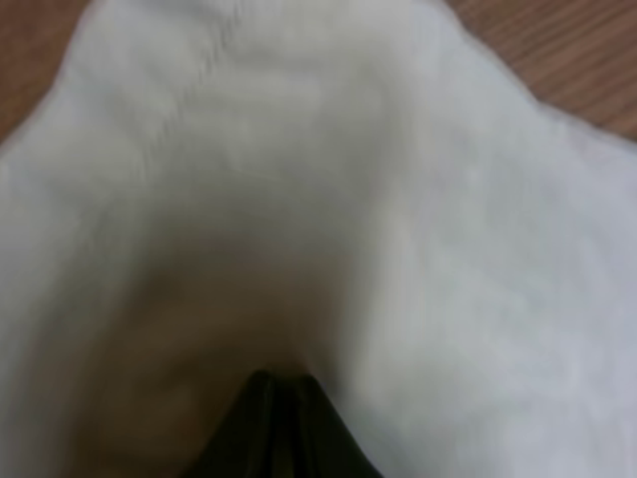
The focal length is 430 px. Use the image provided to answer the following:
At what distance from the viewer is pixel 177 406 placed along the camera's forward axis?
0.325 feet

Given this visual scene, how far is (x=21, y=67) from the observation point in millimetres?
102

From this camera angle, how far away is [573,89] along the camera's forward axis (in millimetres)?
112

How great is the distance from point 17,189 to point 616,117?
0.489 ft

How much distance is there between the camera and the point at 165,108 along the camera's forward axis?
0.340 ft

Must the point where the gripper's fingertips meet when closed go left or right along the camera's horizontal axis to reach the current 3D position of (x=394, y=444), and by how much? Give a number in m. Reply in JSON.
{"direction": "right", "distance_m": 0.026}

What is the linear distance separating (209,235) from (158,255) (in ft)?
0.043

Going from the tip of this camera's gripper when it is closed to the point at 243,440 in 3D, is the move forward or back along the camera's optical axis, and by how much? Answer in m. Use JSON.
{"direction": "back", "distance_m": 0.032}

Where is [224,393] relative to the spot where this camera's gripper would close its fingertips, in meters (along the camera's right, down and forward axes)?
(-0.014, 0.002, 0.005)

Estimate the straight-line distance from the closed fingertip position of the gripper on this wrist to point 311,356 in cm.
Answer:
1.2

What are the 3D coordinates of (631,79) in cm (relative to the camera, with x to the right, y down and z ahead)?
(7.8, -4.0, 11.3)

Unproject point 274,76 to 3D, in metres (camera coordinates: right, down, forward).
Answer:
(-0.011, -0.040, 0.106)

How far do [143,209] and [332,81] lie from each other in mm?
56

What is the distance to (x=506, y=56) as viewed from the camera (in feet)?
0.365

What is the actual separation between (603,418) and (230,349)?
89mm

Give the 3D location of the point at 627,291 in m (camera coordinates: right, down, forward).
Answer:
(0.074, 0.013, 0.109)

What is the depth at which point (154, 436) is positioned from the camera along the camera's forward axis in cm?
9.8

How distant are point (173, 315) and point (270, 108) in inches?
2.18

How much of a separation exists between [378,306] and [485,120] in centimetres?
5.3

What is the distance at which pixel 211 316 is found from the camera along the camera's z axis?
10.1 centimetres

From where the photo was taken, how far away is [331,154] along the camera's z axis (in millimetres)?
106

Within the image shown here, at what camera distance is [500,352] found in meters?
0.105
